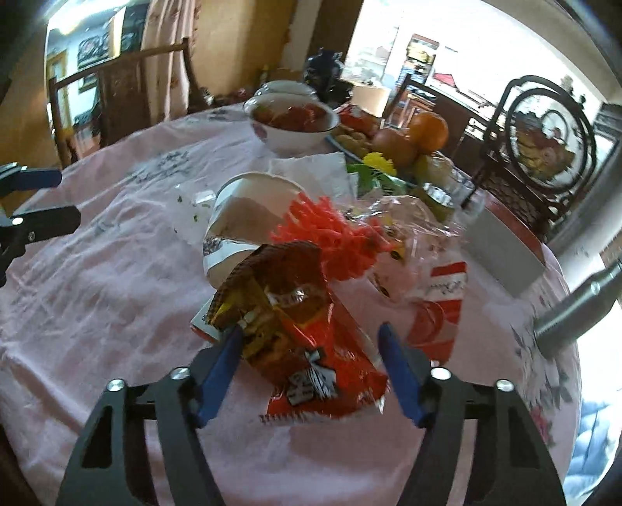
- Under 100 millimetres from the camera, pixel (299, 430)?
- no
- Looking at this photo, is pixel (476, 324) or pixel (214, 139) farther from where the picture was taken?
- pixel (214, 139)
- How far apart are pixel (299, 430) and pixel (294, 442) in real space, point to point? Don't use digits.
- ten millimetres
